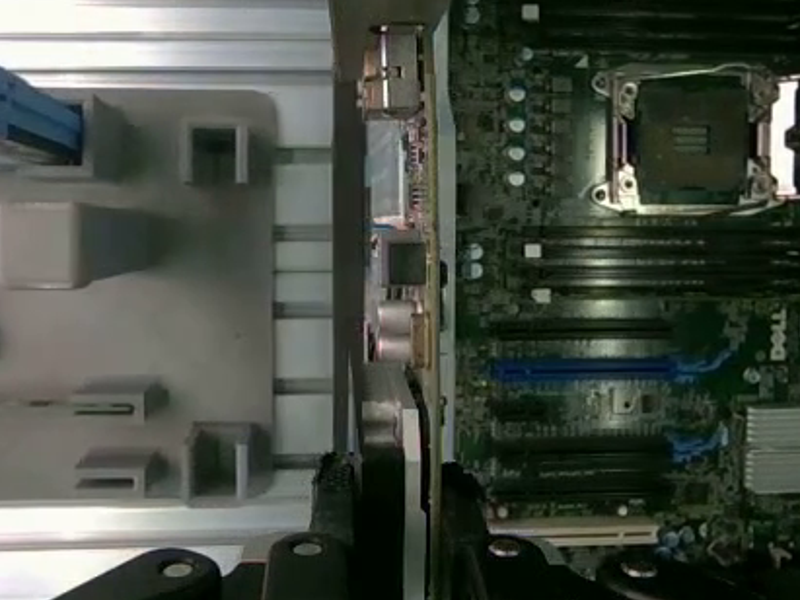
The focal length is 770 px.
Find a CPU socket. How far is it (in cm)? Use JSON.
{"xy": [688, 127], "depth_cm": 38.6}
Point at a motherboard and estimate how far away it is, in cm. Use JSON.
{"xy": [701, 326], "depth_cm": 39.2}
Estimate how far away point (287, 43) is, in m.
0.395
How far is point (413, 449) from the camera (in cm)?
13.5
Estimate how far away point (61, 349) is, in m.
0.387
